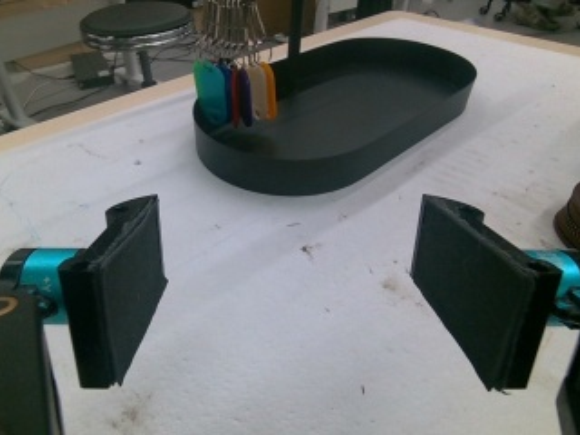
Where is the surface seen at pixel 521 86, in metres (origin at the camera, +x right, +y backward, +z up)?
(0.243, -0.438, 0.139)

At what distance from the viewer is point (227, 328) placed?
7.59 inches

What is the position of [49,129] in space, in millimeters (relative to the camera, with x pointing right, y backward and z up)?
(-219, -339, 80)

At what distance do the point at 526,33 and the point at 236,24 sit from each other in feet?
10.01

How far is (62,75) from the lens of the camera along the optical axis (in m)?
1.99

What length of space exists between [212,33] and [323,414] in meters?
0.25

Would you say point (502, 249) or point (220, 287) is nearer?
point (502, 249)

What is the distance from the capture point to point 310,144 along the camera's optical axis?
1.081 feet

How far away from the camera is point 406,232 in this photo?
0.828 feet

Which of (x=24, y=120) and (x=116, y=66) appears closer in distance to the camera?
(x=24, y=120)

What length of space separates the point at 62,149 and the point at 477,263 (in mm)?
326

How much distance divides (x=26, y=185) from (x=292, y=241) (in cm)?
20.1

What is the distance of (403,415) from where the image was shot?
16.7 centimetres

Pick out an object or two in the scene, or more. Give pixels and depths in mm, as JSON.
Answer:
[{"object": "black oval tray", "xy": [414, 89], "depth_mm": 423}]

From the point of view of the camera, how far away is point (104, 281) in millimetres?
70

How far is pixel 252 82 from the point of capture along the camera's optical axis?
0.973 ft

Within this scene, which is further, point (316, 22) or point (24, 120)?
point (316, 22)

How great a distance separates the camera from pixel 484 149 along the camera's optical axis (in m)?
0.33
